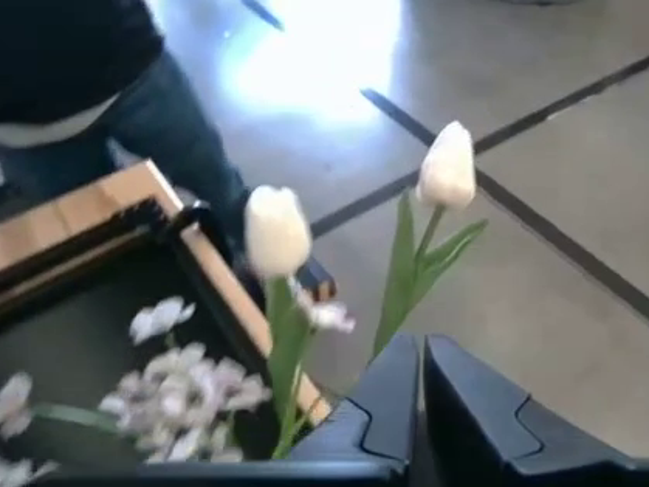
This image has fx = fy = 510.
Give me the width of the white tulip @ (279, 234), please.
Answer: 1.2 inches.
